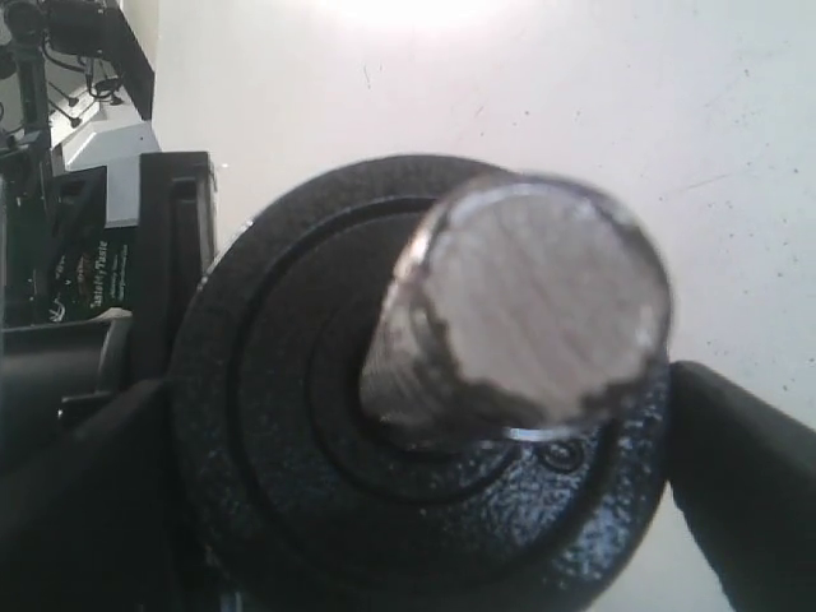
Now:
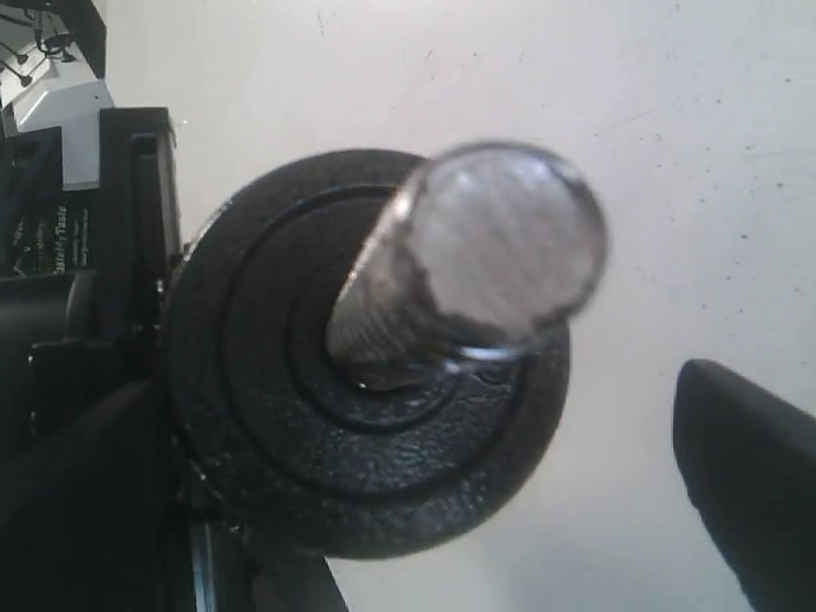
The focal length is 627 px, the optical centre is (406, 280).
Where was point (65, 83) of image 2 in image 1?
[112, 125]
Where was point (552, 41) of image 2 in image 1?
[611, 102]
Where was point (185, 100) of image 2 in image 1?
[229, 146]
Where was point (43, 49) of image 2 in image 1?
[93, 92]
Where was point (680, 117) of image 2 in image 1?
[754, 185]
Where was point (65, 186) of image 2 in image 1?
[107, 223]
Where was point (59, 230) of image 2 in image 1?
[99, 264]
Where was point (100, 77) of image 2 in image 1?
[145, 119]
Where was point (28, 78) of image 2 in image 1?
[78, 120]
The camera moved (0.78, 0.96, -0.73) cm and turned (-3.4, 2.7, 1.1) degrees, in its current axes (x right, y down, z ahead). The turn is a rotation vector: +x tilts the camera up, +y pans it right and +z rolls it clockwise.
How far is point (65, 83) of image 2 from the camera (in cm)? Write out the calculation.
Same point in image 1: (112, 125)
Lens distortion: small
Without the rotation = (112, 125) rotated by (3.4, -2.7, -1.1) degrees = (66, 87)
Shift in y = 87 - 83 = 4 px, too small to triangulate
Depth ~ 144.8 cm
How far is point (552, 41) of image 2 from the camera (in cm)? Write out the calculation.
Same point in image 1: (611, 102)
Lens distortion: small
Without the rotation = (611, 102) rotated by (3.4, -2.7, -1.1) degrees = (578, 60)
Shift in x = 578 - 552 = 26 px
Pixels from centre = 578 - 406 = 172 px
Depth = (focal length * move right - pixels from centre * move ahead) / shift = (627 * 0.78 - 172 * (-0.73)) / 26 = (489.06 - (-125.56)) / 26 = 614.62 / 26 = 23.6 cm
